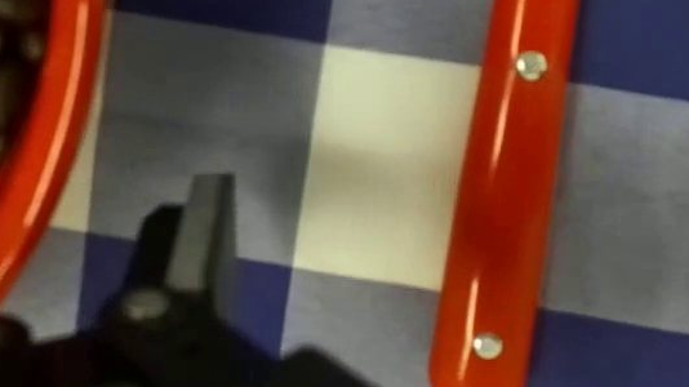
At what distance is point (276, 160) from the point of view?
17.9cm

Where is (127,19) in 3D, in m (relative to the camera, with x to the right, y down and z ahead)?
(-0.041, -0.032, 0.173)

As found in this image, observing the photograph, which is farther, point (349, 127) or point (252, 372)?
point (349, 127)

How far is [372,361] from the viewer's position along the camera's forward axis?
188 mm

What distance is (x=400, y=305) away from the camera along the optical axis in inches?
7.27

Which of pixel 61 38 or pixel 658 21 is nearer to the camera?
pixel 61 38

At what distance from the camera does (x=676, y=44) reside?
170 mm

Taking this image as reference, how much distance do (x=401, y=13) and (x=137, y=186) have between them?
60mm

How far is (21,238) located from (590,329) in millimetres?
107

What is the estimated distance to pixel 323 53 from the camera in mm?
173

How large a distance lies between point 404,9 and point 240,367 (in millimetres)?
88

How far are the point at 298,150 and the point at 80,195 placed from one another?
0.043 meters

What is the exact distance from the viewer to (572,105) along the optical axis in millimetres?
174

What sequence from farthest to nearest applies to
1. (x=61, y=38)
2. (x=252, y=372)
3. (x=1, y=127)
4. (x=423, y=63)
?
(x=423, y=63) > (x=1, y=127) > (x=61, y=38) > (x=252, y=372)

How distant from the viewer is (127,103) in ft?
0.581

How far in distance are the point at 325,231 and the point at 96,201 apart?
0.146 ft

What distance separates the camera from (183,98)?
0.176 metres

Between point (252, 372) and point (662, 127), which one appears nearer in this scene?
point (252, 372)

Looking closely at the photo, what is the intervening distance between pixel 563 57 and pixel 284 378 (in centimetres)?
8.8

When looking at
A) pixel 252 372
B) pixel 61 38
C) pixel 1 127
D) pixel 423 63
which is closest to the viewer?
pixel 252 372

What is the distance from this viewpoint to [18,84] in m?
0.150

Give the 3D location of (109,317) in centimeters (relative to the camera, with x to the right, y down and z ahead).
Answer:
(-2.9, 1.5, 11.7)

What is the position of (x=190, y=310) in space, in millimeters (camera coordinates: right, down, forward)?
(-19, 14, 119)
